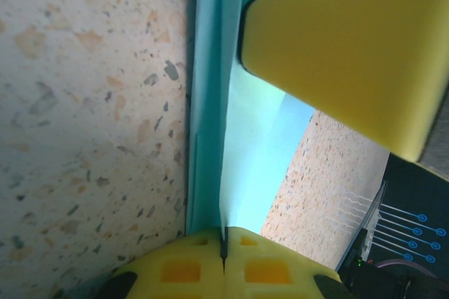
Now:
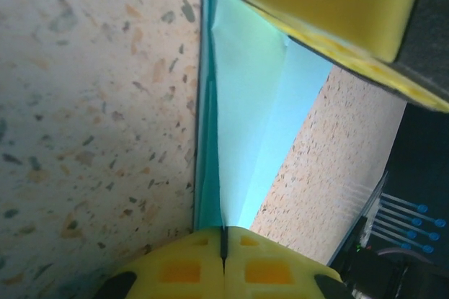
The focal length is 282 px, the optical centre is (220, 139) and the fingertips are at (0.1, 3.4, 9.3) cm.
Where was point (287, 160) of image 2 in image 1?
[280, 190]
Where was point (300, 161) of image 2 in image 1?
[294, 189]
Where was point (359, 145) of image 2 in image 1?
[354, 162]
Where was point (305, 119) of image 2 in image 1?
[297, 149]
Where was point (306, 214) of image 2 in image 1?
[304, 237]
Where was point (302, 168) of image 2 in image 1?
[296, 195]
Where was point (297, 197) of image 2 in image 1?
[293, 222]
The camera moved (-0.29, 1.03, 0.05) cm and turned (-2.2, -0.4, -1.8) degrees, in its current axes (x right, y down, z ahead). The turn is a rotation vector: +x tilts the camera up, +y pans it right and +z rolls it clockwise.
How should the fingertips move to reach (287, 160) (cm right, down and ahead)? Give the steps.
In image 1: (280, 190)
Lens distortion: small
Without the rotation = (280, 190) rotated by (2.2, 0.4, 1.8) degrees = (280, 181)
Disparity in y = 181 - 160 = 21 px
Pixels from centre = 181 - 139 = 42 px
Depth = (focal length · move down - pixels from centre · move ahead) / disparity = (282 · 1.03 - 42 · 0.05) / 21 = (290.46 - 2.1) / 21 = 288.36 / 21 = 13.7 cm
Right of the camera = (x - centre x) · depth / focal length = (287 - 220) · 13.7 / 282 = 3.3 cm
Down from the camera = (y - centre y) · depth / focal length = (160 - 139) · 13.7 / 282 = 1.0 cm
Offset = (right, down, depth) - fingertips = (3.3, 1.0, 13.7) - (0.1, 3.4, 9.3) = (3.2, -2.4, 4.4) cm
Would closing now pinch that exact spot? no
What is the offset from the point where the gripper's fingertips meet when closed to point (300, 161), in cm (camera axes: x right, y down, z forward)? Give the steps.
In image 1: (294, 189)
Lens distortion: small
Without the rotation = (294, 189) rotated by (2.2, 0.4, 1.8) degrees = (294, 180)
Disparity in y = 180 - 161 = 19 px
Pixels from centre = 180 - 139 = 41 px
Depth = (focal length · move down - pixels from centre · move ahead) / disparity = (282 · 1.03 - 41 · 0.05) / 19 = (290.46 - 2.05) / 19 = 288.41 / 19 = 15.2 cm
Right of the camera = (x - centre x) · depth / focal length = (300 - 220) · 15.2 / 282 = 4.3 cm
Down from the camera = (y - centre y) · depth / focal length = (161 - 139) · 15.2 / 282 = 1.2 cm
Offset = (right, down, depth) - fingertips = (4.3, 1.2, 15.2) - (0.1, 3.4, 9.3) = (4.2, -2.2, 5.9) cm
Would closing now pinch that exact spot? no
